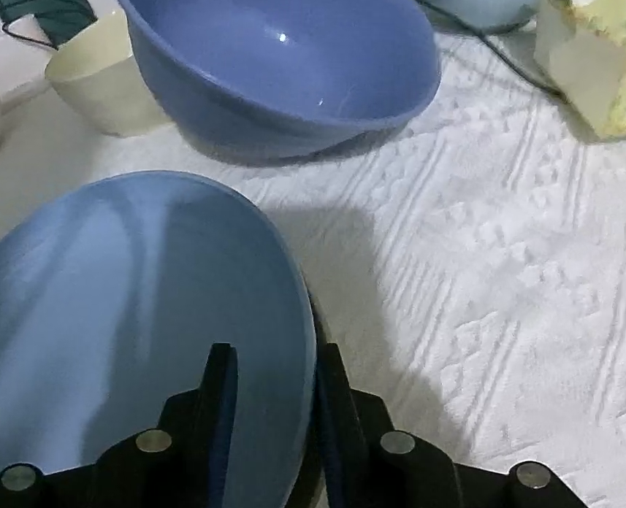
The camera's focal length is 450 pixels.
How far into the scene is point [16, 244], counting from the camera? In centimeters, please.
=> ~18.1 centimetres
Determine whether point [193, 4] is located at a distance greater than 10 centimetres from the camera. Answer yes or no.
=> Yes
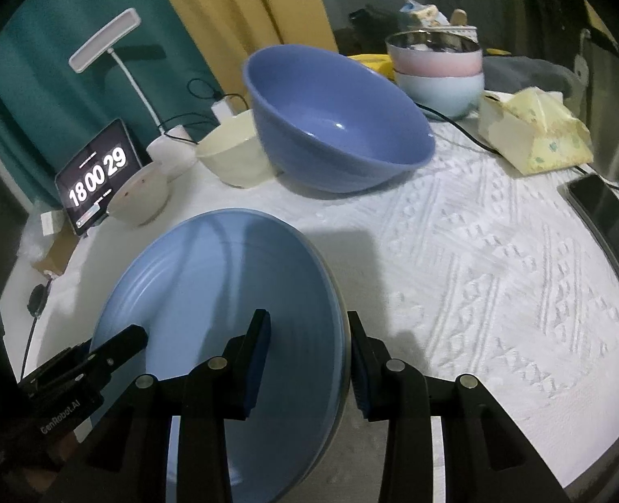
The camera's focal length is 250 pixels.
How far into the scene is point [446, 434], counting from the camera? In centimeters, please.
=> ~5.4 centimetres
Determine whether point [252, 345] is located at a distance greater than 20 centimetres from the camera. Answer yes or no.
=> No
